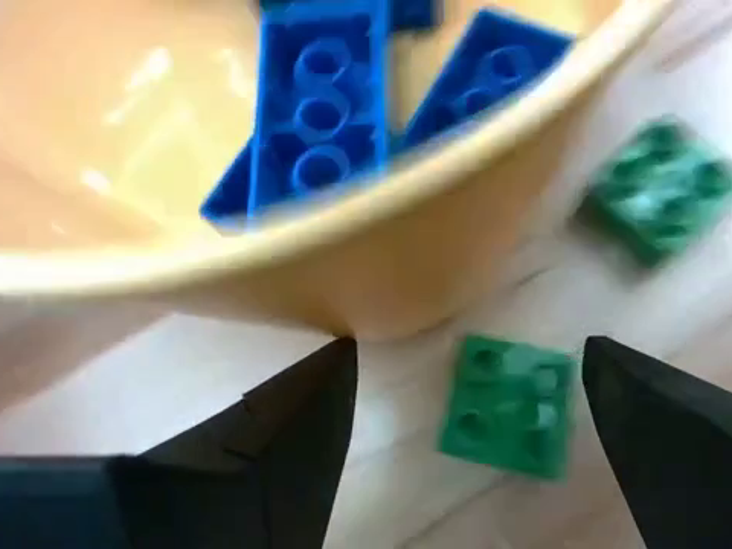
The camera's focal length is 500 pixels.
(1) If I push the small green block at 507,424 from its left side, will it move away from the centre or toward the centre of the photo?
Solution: away from the centre
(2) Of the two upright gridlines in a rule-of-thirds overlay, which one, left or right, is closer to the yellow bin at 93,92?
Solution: left
